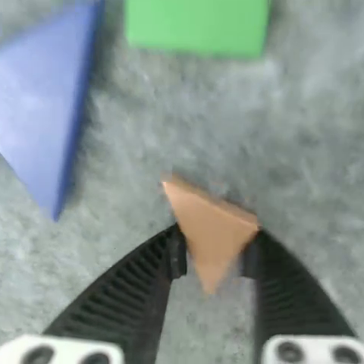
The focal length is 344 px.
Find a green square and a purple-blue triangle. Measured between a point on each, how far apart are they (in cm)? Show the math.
Green square: at (196, 27), depth ≈ 9.3 cm
Purple-blue triangle: at (39, 137), depth ≈ 10.7 cm
Difference in the image plane ≈ 5.7 cm
Depth difference = 10.7 - 9.3 = 1.4 cm
Distance = √(difference in the image plane² + depth difference²) = √(5.7² + 1.4²) = 5.9 cm
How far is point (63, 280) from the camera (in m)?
0.134
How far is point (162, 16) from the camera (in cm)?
9.2
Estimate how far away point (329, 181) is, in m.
0.117
